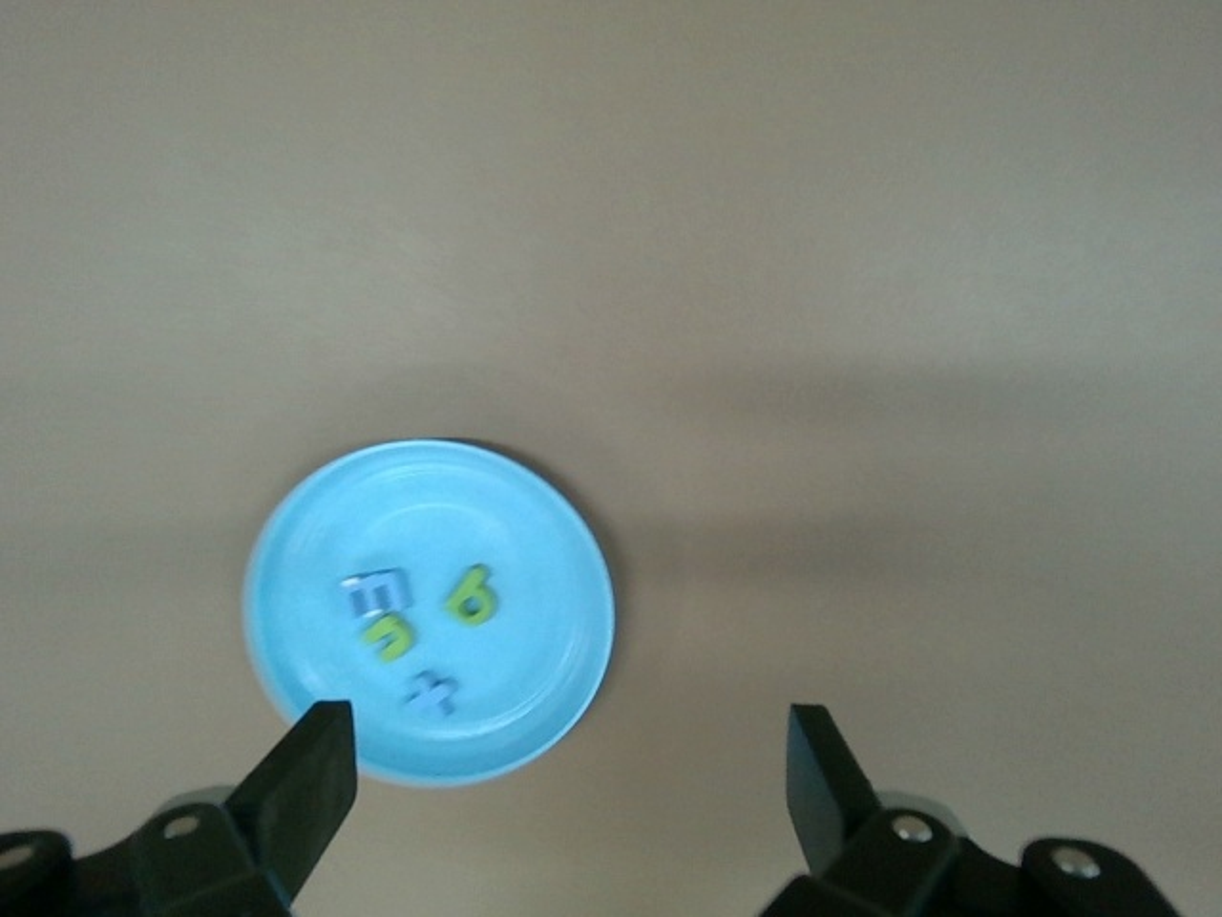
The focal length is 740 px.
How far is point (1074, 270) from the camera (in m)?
0.40
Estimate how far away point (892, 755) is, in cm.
45.2
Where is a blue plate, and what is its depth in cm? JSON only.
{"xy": [430, 587], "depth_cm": 42.2}
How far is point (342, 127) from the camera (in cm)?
38.1
